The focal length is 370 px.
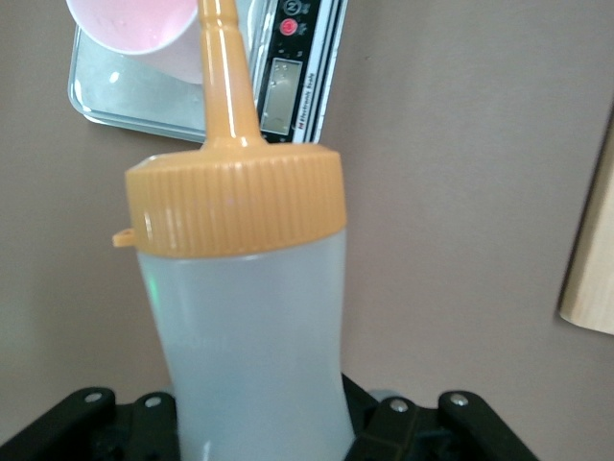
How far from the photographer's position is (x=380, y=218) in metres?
0.29

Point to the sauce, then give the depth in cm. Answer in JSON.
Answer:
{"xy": [250, 327], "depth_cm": 8.8}

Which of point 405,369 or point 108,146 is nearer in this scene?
point 405,369

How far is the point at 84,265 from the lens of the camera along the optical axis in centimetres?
33.7

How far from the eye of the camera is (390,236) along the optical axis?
29.3cm

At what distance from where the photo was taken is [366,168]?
0.29 meters

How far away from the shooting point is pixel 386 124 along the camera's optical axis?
0.29m

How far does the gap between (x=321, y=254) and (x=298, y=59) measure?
0.481ft

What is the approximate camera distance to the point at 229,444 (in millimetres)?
92

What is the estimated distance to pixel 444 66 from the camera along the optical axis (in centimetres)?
27.8

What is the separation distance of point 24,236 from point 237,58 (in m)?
0.36

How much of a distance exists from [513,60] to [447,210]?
11.9cm

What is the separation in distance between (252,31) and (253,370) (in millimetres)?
252

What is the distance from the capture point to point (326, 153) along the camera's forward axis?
0.289ft

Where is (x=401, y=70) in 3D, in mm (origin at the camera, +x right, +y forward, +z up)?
(71, 283, 124)

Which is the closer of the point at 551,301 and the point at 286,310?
the point at 286,310

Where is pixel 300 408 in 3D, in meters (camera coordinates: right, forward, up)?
(-0.002, 0.097, -0.046)

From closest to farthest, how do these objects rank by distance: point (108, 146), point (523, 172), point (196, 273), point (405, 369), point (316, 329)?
point (196, 273) → point (316, 329) → point (523, 172) → point (405, 369) → point (108, 146)
